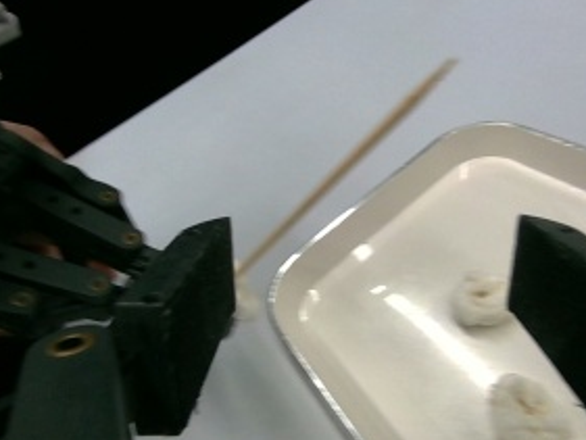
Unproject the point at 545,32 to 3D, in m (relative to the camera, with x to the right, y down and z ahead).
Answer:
(0.167, -0.124, 0.284)

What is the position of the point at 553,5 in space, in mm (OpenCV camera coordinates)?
(183, -151, 301)

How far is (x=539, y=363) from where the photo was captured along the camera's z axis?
0.151 m

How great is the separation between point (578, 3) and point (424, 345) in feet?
0.881

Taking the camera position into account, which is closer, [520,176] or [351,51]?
[520,176]

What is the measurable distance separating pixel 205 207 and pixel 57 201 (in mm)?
140

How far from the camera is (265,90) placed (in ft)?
1.323

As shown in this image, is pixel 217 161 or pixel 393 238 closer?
pixel 393 238

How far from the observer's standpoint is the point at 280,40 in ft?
1.537

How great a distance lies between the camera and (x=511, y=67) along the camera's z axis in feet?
0.899

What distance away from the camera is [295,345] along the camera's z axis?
18.7 centimetres

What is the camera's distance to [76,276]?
163 millimetres

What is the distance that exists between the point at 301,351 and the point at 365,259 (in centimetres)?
5.7

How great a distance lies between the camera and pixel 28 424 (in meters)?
0.053

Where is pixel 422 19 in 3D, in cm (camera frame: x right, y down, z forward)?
(10.9, -16.8, 37.1)

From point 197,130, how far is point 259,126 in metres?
0.072

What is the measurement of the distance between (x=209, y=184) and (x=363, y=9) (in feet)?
0.803

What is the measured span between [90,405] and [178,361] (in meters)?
0.018

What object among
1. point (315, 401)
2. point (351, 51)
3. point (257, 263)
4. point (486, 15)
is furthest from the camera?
point (351, 51)

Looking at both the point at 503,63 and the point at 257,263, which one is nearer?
the point at 257,263

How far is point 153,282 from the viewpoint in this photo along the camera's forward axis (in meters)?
0.075

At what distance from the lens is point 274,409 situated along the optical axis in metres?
0.189

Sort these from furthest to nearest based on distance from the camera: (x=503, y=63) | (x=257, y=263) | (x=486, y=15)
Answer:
1. (x=486, y=15)
2. (x=503, y=63)
3. (x=257, y=263)
